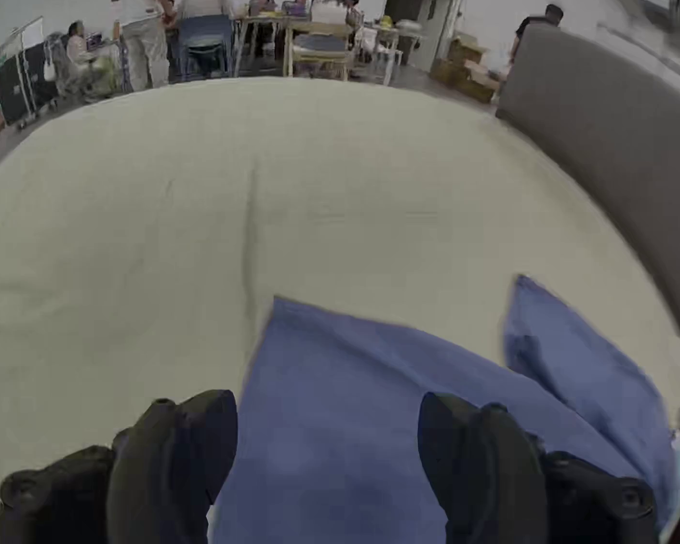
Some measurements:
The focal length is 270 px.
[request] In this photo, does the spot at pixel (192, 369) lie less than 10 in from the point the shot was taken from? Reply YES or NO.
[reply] YES.
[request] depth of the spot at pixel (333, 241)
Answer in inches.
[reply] Roughly 11.9 in from the viewpoint.
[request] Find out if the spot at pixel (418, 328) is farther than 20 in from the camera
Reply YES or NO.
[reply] NO.
